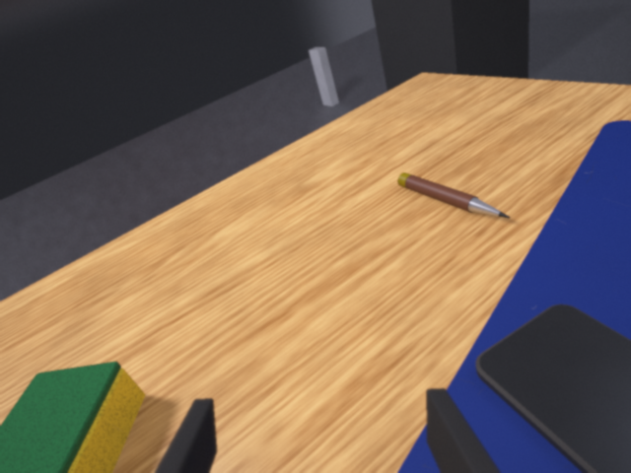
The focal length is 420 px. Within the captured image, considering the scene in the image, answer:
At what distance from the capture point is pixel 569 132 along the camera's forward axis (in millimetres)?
404

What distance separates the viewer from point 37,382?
267mm

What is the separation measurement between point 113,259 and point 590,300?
1.418 feet

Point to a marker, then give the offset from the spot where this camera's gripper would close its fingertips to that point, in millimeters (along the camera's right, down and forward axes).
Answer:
(448, 195), offset (111, -93, 222)

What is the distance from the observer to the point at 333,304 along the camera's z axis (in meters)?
0.30

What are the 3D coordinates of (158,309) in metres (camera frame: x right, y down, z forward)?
(-0.135, 0.063, 0.357)

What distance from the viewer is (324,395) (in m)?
0.24

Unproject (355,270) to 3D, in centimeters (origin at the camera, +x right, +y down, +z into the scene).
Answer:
(3.1, 2.7, 32.8)

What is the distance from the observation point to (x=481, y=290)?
0.908 feet

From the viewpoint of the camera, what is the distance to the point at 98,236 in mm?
2567

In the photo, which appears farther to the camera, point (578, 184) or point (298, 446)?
point (578, 184)

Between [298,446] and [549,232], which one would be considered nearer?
[298,446]

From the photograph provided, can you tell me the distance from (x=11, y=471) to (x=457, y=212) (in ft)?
1.11

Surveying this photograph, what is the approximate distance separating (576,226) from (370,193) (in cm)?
17.9

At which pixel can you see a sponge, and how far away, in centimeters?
(71, 421), 23.3 centimeters

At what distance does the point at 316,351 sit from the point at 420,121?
354 millimetres

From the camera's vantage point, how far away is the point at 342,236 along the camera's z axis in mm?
369

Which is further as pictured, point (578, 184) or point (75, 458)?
point (578, 184)

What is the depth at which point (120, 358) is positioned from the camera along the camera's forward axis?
1.053ft
